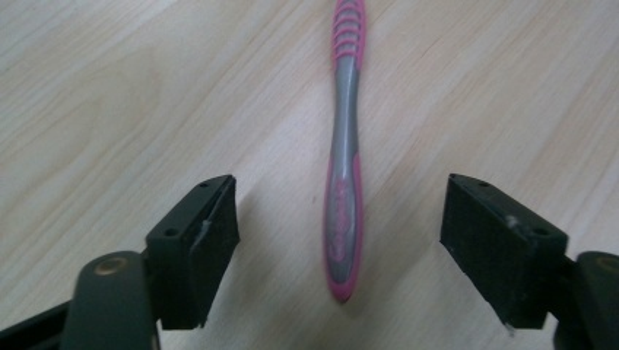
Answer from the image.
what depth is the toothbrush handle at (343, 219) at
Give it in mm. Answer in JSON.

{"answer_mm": 105}

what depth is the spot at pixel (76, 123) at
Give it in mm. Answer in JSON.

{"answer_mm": 123}

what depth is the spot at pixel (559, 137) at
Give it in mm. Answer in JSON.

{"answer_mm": 121}

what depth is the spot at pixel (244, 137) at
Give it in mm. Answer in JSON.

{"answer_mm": 121}

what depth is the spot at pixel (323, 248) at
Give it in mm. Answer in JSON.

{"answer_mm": 110}

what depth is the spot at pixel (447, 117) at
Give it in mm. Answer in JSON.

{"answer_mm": 123}

